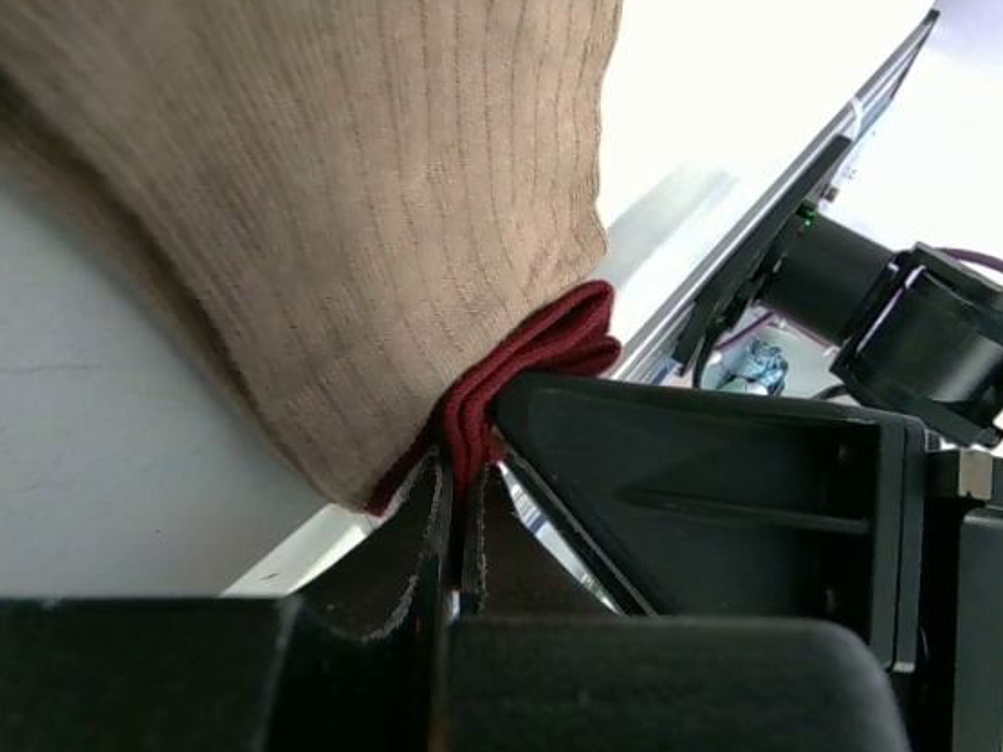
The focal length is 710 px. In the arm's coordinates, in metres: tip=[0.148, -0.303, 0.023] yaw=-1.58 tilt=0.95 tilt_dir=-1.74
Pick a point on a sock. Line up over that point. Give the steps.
Sock: pixel (376, 190)
Where the gripper would land: (417, 438)
Gap right in the image ≈ -0.002 m
Gap up in the image ≈ 0.072 m
Image right, in the arm's axes = (cos(yaw), sin(yaw)) = (cos(-1.58), sin(-1.58)) = (-0.009, -1.000)
Image up, in the arm's axes = (-sin(yaw), cos(yaw)) = (1.000, -0.009)
Move = gap right · image right + gap up · image up = -0.002 · (-0.009, -1.000) + 0.072 · (1.000, -0.009) = (0.072, 0.001) m
Target = tip + move = (0.148, -0.303) + (0.072, 0.001) = (0.220, -0.302) m
Length of the move = √(0.072² + 0.001²) = 0.072 m
Lined up before the move (within 0.02 m)? 0.072 ≥ 0.02, so no
